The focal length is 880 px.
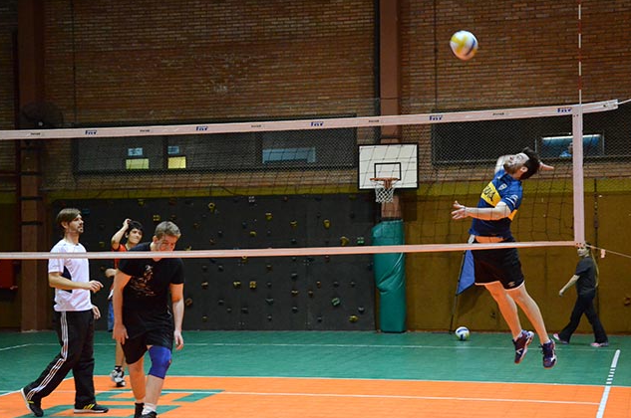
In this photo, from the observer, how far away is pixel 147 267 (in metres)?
8.31

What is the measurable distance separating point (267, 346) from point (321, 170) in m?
4.77

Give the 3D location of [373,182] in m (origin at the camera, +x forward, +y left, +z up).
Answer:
(19.72, -1.29, 0.59)

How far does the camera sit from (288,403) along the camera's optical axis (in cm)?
1060

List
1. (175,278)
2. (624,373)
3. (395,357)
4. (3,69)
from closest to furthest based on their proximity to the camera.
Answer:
(175,278), (624,373), (395,357), (3,69)

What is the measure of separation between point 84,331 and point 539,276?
12.1 meters

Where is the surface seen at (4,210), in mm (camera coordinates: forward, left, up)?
(22043, 7779, -37)

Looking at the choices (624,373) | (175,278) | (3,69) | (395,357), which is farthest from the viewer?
(3,69)

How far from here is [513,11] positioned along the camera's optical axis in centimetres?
1993

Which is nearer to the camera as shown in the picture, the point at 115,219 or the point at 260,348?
the point at 260,348

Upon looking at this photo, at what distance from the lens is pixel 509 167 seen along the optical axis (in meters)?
9.14

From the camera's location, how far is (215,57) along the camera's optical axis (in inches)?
846

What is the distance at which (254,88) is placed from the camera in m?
21.3

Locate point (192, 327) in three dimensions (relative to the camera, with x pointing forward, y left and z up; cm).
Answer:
(2122, 295, -287)

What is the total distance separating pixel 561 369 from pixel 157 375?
24.4 ft

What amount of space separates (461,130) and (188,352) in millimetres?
7854

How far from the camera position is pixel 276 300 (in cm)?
2075

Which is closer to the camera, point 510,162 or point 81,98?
point 510,162

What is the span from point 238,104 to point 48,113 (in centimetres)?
461

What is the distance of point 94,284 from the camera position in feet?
30.9

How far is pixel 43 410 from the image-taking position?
10299 mm

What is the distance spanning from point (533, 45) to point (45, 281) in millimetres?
13013
